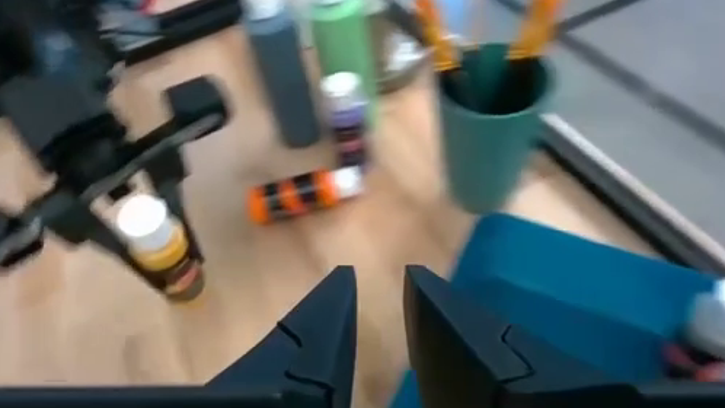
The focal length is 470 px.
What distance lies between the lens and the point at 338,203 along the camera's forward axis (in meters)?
0.44

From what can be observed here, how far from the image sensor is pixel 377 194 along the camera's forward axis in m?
0.44

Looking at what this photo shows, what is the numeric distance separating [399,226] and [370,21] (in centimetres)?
22.4

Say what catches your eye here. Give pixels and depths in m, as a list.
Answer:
- grey bottle (280,63): 0.417 m
- small orange bottle (303,194): 0.410 m

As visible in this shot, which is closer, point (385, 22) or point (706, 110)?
point (385, 22)

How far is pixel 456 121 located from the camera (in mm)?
330

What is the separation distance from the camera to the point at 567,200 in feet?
1.35

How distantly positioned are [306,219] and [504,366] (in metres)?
0.38

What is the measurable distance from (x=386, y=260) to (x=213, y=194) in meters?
0.19

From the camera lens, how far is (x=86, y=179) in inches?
11.52

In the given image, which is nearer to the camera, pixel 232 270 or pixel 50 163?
pixel 50 163

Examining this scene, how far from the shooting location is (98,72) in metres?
0.26

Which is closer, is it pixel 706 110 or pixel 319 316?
pixel 319 316

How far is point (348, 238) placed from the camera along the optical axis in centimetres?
41.4

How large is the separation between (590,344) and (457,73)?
0.701 feet

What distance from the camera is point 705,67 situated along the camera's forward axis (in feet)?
5.61

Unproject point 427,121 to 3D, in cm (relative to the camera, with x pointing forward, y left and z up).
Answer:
(49.5, -6.6, 8.5)

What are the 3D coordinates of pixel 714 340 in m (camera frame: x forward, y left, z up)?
(0.253, -0.185, -0.072)
